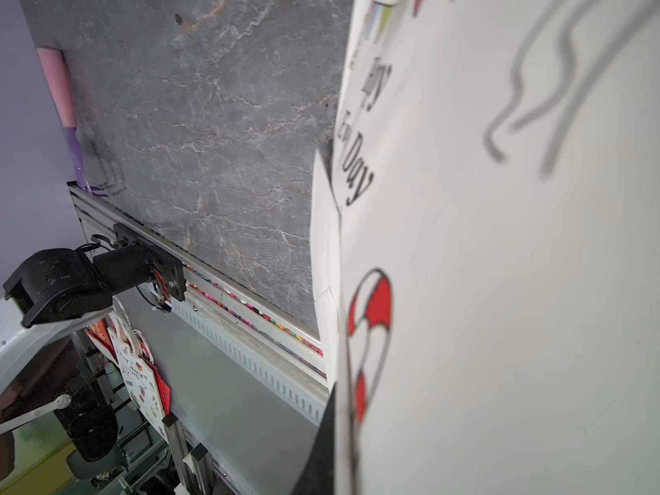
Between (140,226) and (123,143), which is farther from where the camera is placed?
(140,226)

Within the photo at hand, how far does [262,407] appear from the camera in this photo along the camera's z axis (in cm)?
42.7

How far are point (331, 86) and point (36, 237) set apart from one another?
750 millimetres

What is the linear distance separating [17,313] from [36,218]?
0.344 metres

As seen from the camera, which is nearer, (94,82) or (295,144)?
(295,144)

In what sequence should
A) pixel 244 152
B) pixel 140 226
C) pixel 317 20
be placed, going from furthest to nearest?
1. pixel 140 226
2. pixel 244 152
3. pixel 317 20

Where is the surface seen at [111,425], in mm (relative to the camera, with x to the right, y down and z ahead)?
(-960, 734, 1312)

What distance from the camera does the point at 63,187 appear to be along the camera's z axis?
0.612 metres

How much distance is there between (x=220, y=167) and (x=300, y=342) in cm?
19.8

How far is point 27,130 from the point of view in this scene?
53.2 centimetres

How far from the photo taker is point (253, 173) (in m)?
0.267

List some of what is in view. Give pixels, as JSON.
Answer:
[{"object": "white printed paper bag", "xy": [550, 278]}]

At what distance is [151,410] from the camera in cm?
78.7

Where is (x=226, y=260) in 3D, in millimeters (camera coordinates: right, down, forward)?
(-125, 14, 347)

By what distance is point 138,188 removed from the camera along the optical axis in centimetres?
42.5

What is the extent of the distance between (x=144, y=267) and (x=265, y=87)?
0.353 m

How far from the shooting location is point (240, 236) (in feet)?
1.027

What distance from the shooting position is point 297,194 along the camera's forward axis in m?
0.243
